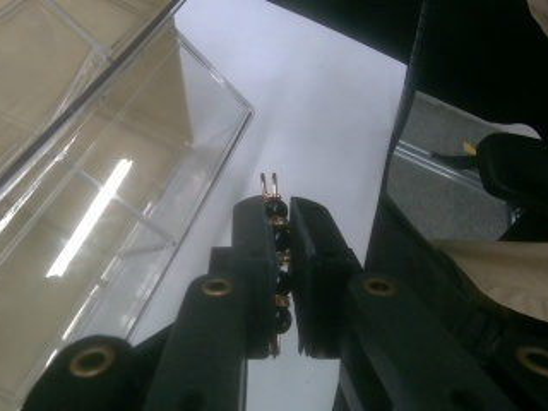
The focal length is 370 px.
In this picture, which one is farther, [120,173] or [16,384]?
[120,173]

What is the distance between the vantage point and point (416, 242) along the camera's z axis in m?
0.489

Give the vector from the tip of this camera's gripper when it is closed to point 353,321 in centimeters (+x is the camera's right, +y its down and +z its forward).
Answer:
(1.5, 1.3, -4.6)

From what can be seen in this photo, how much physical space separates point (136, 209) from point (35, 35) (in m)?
0.151

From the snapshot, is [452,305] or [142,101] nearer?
[142,101]

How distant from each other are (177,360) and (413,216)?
1350mm

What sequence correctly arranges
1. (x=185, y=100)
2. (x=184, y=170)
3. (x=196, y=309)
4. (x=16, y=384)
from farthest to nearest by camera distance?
(x=184, y=170)
(x=185, y=100)
(x=16, y=384)
(x=196, y=309)

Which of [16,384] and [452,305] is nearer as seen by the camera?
[16,384]

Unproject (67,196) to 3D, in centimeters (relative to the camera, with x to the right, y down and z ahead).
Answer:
(-17.3, -0.8, 29.6)

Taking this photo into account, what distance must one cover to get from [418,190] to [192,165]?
1.184 m

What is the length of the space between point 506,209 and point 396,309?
164.6 cm

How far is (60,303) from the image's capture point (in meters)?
0.258

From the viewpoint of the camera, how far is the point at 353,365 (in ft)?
0.238

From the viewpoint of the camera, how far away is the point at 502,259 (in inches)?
18.67

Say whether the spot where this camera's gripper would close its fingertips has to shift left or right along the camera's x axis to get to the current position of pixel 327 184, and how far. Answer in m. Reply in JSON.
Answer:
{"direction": "right", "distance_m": 0.055}

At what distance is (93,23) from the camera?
221 millimetres

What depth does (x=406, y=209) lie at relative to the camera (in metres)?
1.316

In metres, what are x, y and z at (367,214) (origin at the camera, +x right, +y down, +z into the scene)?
(0.093, 0.009, 0.384)

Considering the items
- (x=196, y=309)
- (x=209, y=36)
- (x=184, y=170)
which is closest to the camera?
(x=196, y=309)

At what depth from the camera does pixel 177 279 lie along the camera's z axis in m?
0.294

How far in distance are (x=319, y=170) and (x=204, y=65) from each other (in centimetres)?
16.6

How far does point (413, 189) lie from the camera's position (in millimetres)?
1370

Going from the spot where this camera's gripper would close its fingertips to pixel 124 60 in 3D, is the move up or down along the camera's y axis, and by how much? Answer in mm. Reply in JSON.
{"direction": "up", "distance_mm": 56}

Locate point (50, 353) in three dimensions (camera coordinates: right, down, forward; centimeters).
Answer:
(-15.4, 10.2, 24.2)

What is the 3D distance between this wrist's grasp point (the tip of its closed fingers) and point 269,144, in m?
0.286

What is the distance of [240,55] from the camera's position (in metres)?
0.444
